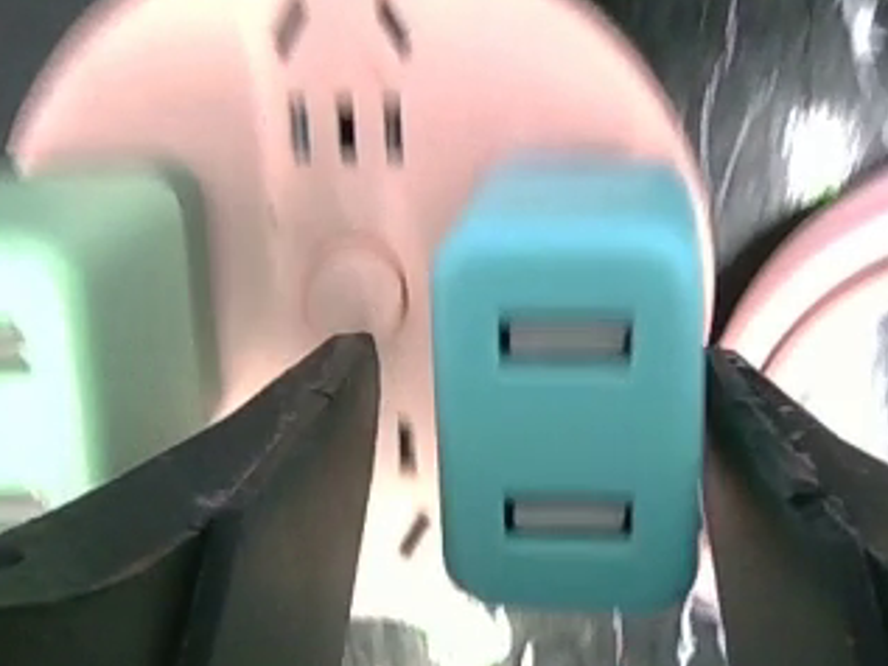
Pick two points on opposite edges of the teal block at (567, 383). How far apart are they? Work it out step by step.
True span ≈ 2.8 cm
Edge pixels: (435, 383), (701, 383)
Apparent span = 701 − 435 = 266 px
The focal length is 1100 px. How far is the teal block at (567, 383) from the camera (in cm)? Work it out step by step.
Depth = focal length × true span / apparent span = 1100 × 2.8 / 266 = 11.6 cm
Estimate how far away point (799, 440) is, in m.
0.106
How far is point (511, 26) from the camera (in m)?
0.143
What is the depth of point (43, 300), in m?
0.112
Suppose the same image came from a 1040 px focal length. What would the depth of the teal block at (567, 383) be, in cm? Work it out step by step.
Depth = focal length × true span / apparent span = 1040 × 2.8 / 266 = 10.9 cm
